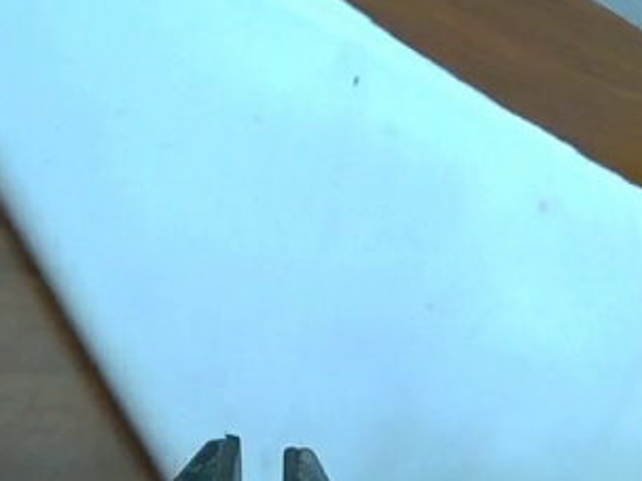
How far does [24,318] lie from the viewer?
0.231 m

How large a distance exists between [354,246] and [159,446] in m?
0.109

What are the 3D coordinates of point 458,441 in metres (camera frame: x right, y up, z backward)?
(0.057, -0.084, -0.338)

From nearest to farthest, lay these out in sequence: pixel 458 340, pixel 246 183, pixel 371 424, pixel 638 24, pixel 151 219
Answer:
1. pixel 151 219
2. pixel 246 183
3. pixel 371 424
4. pixel 458 340
5. pixel 638 24

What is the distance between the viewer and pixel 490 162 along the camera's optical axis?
14.76 inches

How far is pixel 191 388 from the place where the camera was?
0.262 metres

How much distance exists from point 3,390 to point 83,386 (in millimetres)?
24

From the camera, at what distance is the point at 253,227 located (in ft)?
0.939

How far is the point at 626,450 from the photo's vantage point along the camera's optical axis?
418mm

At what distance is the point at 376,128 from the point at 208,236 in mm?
92

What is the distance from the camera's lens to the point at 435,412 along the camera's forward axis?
332 mm

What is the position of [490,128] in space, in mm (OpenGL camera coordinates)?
(76, 49, -378)

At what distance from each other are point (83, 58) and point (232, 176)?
61 mm

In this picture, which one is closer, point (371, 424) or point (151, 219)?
point (151, 219)

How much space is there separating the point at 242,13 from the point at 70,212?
9.9 centimetres

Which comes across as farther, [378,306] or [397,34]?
[397,34]

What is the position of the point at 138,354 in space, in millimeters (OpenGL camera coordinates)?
(-56, -35, -252)

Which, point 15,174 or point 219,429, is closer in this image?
point 15,174

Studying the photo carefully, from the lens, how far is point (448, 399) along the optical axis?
0.337 metres

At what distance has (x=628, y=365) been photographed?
428 mm

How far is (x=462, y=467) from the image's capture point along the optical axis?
0.338m

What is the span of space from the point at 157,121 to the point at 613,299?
10.47 inches

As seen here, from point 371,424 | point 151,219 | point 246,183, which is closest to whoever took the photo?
point 151,219
